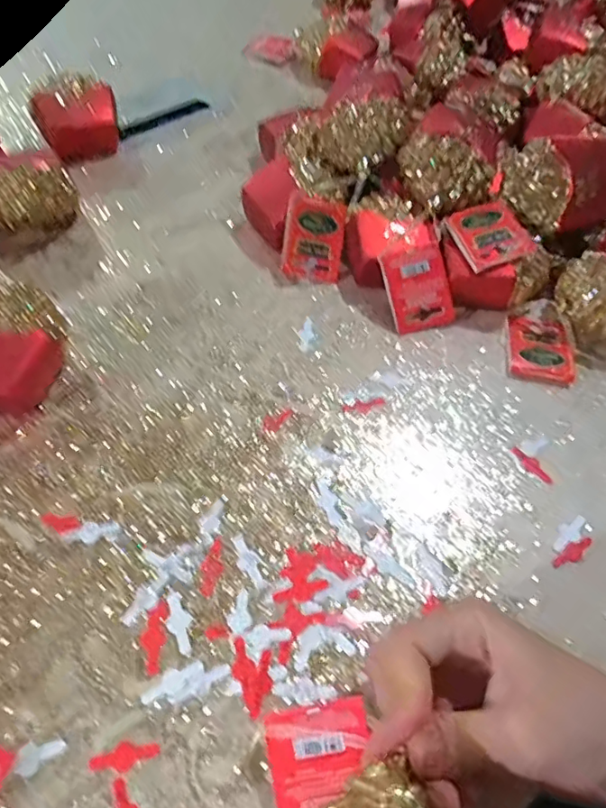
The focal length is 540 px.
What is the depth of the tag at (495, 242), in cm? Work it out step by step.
Opposite edges: (472, 207), (508, 263)
Real span ≈ 5.0 cm
Apparent span = √((508 − 472)² + (263 − 207)²) = 67 px
Distance = focal length × real span ÷ apparent span = 540 × 5.0 ÷ 67 = 40.3 cm
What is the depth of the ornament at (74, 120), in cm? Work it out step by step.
Opposite edges: (31, 115), (117, 115)
Real span ≈ 7.8 cm
Apparent span = 117 − 31 = 86 px
Distance = focal length × real span ÷ apparent span = 540 × 7.8 ÷ 86 = 49.0 cm
